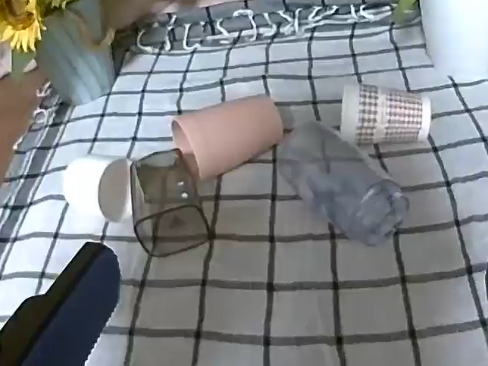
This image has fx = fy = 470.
### If you rotated this photo by 180 degrees, would the patterned paper cup seen at [387, 113] be the lower of the two, compared with the sunflower vase seen at [76, 56]?
no

### If the patterned paper cup seen at [387, 113] were nudged slightly to the right in the image, would the gap between it and the white cup seen at [97, 186] in the photo shrink?
no

### If the pink cup seen at [229, 136] is dragged toward the sunflower vase seen at [76, 56], which side of the pink cup seen at [229, 136] trails, right or left?
right

### Pushed sideways the short way to the frame's border, which border does the sunflower vase seen at [76, 56] hit, left or right?
left

